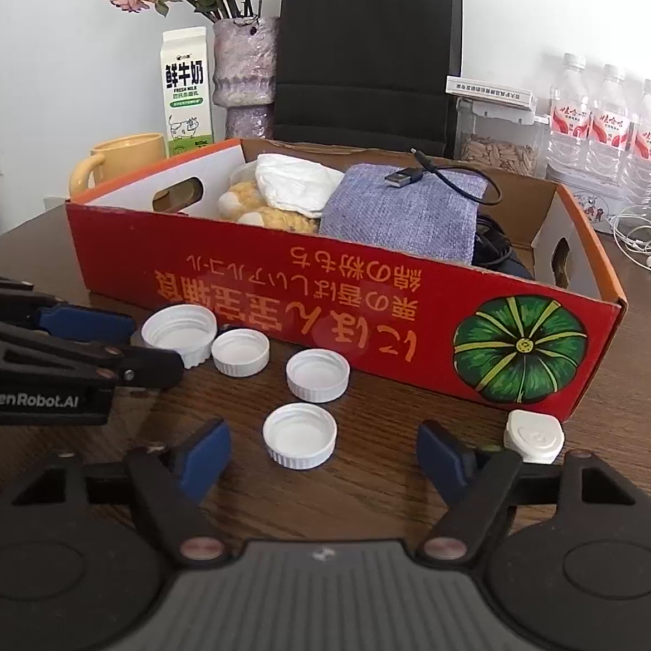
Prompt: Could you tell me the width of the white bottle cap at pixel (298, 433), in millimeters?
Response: My estimate is 29 millimeters.

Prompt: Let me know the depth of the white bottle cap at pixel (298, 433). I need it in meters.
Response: Around 0.167 meters.

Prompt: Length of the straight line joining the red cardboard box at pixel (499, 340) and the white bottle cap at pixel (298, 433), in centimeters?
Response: It's about 9.3 centimeters.

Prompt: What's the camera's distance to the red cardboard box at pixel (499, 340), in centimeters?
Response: The depth is 16.4 centimeters.

